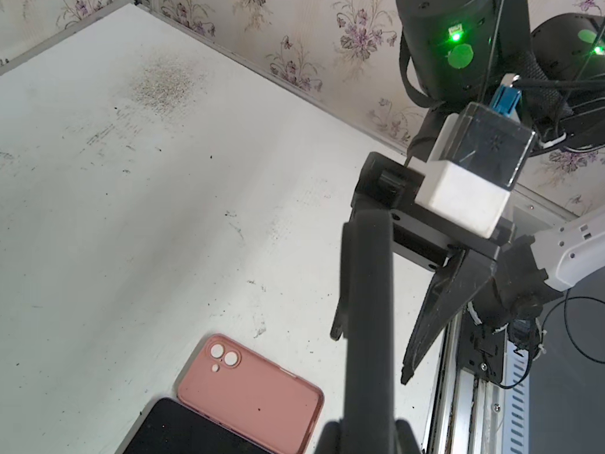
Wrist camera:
Does the spot at pixel (31,46) appear closer to the camera than the spot at pixel (523,144) in this picture? Reply YES or NO. NO.
How far off is the spot at pixel (34,111) from whoever took this picture? About 594 millimeters.
What is the true 3D distance from the spot at pixel (311,186) to the spot at pixel (34,111)? About 382 millimeters.
Out of the spot at pixel (311,186) and the spot at pixel (548,256), which is closer in? The spot at pixel (548,256).
